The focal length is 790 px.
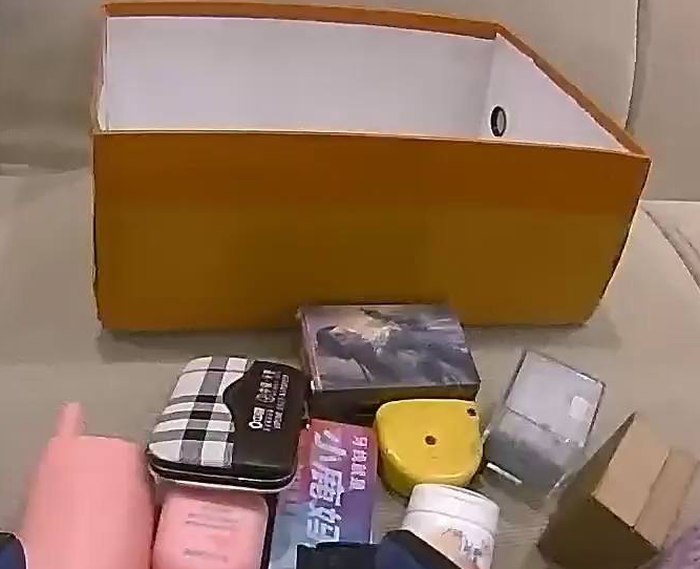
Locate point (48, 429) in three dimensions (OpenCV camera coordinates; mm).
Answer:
(-140, 67, 345)

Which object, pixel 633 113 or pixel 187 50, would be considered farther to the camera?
pixel 633 113

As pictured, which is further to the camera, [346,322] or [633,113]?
[633,113]

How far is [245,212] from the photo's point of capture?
0.36 m

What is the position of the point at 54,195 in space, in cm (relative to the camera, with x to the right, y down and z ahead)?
(-19.0, -6.0, 48.7)

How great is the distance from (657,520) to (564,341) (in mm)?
160

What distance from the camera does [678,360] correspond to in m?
0.47

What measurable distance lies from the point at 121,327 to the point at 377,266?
13.3 centimetres

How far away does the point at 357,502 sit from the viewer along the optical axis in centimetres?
33.5

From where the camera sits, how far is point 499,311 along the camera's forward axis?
441 mm

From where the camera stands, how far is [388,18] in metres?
0.53

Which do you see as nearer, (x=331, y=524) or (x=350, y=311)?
(x=331, y=524)

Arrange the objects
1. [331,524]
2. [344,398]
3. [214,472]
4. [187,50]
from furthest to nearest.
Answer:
[187,50] > [344,398] > [331,524] > [214,472]

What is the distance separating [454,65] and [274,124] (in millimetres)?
139

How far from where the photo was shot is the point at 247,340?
1.355 feet

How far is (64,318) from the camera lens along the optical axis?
401 millimetres

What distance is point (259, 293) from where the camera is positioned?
1.294ft

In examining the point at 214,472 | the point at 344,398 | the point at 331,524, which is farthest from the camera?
the point at 344,398

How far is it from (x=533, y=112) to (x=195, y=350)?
0.930 feet

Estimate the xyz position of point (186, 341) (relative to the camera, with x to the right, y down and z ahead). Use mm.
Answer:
(-85, 29, 403)

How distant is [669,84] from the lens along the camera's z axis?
24.82 inches

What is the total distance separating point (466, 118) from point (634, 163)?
20.8cm

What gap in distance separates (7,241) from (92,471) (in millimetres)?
221
